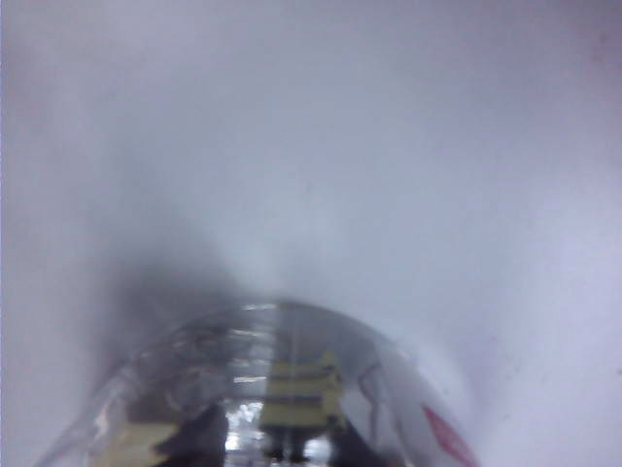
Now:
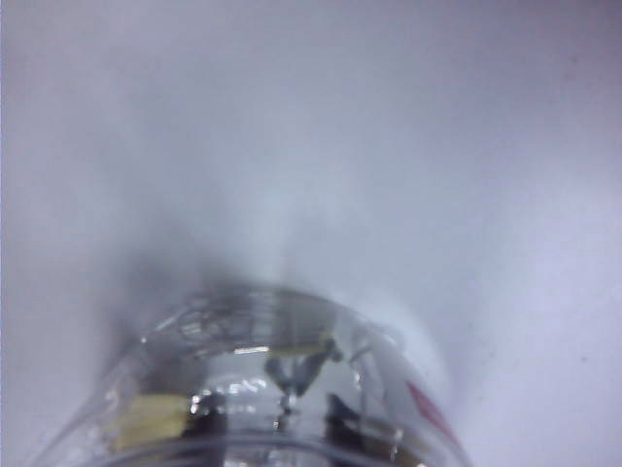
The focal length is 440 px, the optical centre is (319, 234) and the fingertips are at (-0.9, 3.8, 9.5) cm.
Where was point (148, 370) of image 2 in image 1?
[138, 393]
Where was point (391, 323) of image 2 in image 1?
[403, 337]
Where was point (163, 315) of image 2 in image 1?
[155, 334]
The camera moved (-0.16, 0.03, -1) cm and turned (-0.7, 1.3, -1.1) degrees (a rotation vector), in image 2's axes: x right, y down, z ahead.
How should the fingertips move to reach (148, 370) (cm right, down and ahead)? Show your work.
Same point in image 1: (138, 393)
Lens distortion: small
Without the rotation = (138, 393) rotated by (0.7, -1.3, 1.1) degrees = (124, 385)
Disparity in x = 124 − 148 = -24 px
Pixels from centre = 124 − 319 = -195 px
Depth = (focal length × move right − pixels from centre × move ahead) ÷ disparity = (440 × (-0.16) − (-195) × (-1)) ÷ (-24) = (-70.4 − 195) ÷ (-24) = -265.4 ÷ (-24) = 11.1 cm
Right of the camera = (x − centre x) × depth ÷ focal length = (148 − 319) × 11.1 ÷ 440 = -4.3 cm
Down from the camera = (y − centre y) × depth ÷ focal length = (370 − 234) × 11.1 ÷ 440 = 3.4 cm
From the fingertips = (right, down, depth) − fingertips = (-4.3, 3.4, 11.1) − (-0.9, 3.8, 9.5) = (-3.4, -0.4, 1.6) cm
Between the fingers? maybe
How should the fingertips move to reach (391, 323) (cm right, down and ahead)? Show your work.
Same point in image 1: (403, 337)
Lens distortion: small
Without the rotation = (403, 337) rotated by (0.7, -1.3, 1.1) degrees = (391, 332)
Disparity in y = 332 − 323 = 9 px, too small to triangulate
Depth ≈ 11.9 cm
Right of the camera = (x − centre x) × depth ÷ focal length = (391 − 319) × 11.9 ÷ 440 = 1.9 cm
Down from the camera = (y − centre y) × depth ÷ focal length = (323 − 234) × 11.9 ÷ 440 = 2.4 cm
From the fingertips = (right, down, depth) − fingertips = (1.9, 2.4, 11.9) − (-0.9, 3.8, 9.5) = (2.8, -1.4, 2.4) cm
Between the fingers? no
